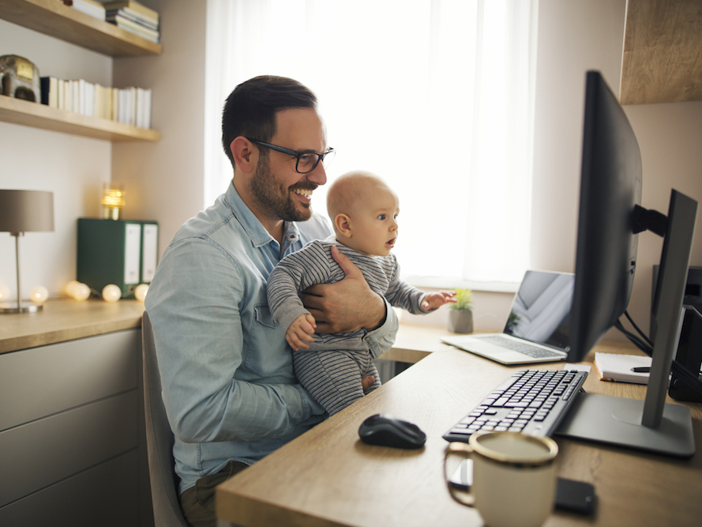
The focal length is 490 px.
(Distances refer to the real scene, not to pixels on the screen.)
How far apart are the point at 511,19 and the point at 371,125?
797 mm

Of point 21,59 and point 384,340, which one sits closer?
point 384,340

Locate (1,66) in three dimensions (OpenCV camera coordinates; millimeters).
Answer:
(-1648, -929, 2289)

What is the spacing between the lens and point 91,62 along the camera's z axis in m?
2.93

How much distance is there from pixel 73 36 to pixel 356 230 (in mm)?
2286

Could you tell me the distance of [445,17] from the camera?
236 cm

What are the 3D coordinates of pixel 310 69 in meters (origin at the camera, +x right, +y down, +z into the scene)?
(-0.22, -1.05, 2.63)

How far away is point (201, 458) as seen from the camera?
3.78 ft

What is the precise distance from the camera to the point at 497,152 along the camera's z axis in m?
2.27

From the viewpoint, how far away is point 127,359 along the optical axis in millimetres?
2154

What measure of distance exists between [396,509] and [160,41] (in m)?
3.12

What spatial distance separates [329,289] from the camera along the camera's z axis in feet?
4.33

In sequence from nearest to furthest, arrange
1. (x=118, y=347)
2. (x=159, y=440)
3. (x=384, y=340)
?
1. (x=159, y=440)
2. (x=384, y=340)
3. (x=118, y=347)

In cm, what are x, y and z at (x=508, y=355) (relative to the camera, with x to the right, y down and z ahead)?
(51, 29, 156)

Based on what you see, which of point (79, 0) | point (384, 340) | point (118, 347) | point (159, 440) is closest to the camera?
point (159, 440)

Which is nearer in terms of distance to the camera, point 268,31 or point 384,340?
point 384,340

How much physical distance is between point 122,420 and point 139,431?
0.10 metres

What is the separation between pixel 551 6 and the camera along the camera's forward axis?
2.15 meters

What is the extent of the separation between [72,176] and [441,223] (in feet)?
6.99

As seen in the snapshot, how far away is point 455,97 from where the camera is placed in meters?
2.35

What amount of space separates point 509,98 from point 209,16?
1.78 metres

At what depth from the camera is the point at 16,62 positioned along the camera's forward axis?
2310 mm

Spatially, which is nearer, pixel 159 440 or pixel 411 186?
pixel 159 440
